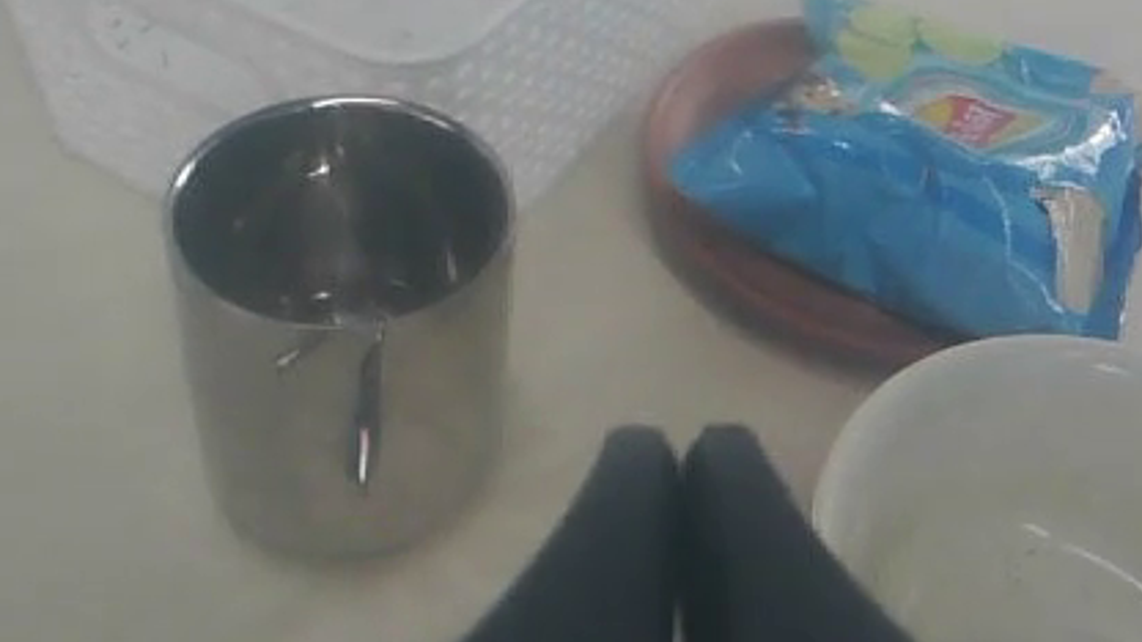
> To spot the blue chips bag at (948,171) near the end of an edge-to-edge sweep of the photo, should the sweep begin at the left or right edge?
left
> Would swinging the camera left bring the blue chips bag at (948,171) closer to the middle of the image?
no
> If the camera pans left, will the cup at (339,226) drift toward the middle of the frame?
yes
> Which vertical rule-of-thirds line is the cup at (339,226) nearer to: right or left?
left
